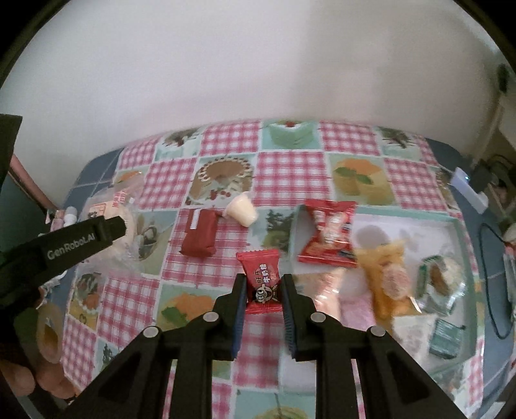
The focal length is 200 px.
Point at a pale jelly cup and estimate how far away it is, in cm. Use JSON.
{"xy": [241, 213], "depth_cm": 26.3}
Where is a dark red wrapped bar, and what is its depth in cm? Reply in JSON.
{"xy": [199, 237], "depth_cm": 25.6}
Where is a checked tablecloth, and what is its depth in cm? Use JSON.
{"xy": [287, 174], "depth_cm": 32.5}
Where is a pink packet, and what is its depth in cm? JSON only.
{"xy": [358, 312], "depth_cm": 17.4}
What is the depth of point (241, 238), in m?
0.276
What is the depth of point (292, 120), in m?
0.377
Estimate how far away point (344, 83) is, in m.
0.312
